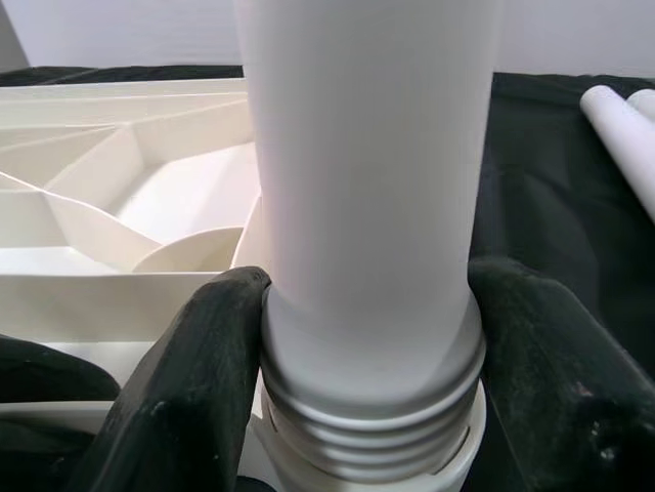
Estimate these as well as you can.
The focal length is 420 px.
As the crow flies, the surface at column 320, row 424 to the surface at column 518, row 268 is 0.048 m.
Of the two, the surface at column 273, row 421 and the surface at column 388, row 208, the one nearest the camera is the surface at column 388, row 208.
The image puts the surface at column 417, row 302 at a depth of 0.068 m.
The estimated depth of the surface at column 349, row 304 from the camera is 0.068 m.
